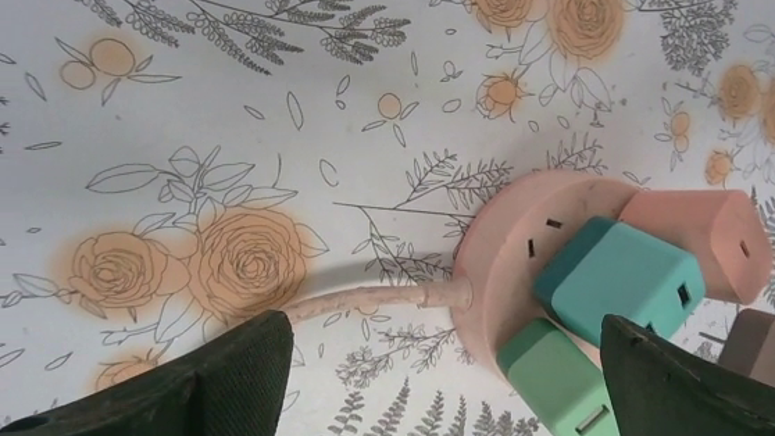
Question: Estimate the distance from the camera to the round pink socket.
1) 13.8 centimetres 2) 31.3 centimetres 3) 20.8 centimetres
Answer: 3

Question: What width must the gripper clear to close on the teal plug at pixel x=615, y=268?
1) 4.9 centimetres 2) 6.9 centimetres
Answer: 1

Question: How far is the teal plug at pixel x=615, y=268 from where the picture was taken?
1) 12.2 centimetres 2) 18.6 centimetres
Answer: 2

